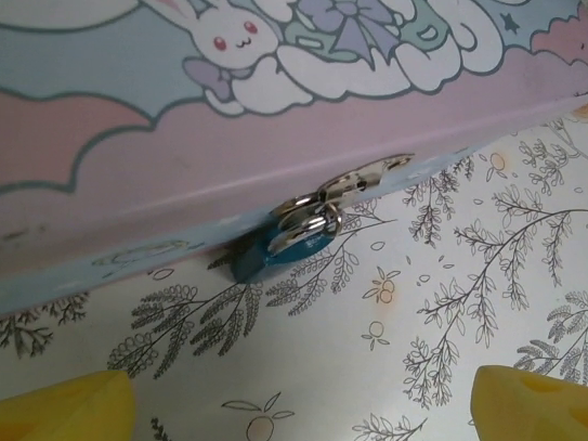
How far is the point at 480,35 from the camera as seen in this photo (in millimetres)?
93

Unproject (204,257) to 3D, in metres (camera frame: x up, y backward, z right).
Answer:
(-0.011, -0.130, -0.028)

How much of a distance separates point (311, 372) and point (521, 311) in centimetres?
10.3

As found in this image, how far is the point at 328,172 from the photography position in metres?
0.074

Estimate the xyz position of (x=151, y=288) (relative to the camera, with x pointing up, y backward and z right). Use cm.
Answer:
(-2.0, -12.1, -4.1)

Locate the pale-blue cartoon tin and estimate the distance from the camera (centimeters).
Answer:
(107, 134), 5.3 centimeters

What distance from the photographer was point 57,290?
94 millimetres

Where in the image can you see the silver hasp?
[351,183]

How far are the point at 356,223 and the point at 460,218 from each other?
53 millimetres

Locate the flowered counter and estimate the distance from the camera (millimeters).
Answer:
(465, 329), 164 millimeters

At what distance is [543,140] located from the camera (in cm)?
22.1

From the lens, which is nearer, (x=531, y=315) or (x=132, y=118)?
(x=132, y=118)

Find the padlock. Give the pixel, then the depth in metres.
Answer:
(270, 257), 0.112 metres

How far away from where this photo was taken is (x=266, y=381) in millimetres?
127

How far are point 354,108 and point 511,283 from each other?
0.145 metres

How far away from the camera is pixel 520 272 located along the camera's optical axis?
0.185m

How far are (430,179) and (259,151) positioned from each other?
133mm

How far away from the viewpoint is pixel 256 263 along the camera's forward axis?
0.117 metres

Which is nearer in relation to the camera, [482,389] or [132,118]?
[132,118]

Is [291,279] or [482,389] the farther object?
[291,279]

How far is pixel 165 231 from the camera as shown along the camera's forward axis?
70mm
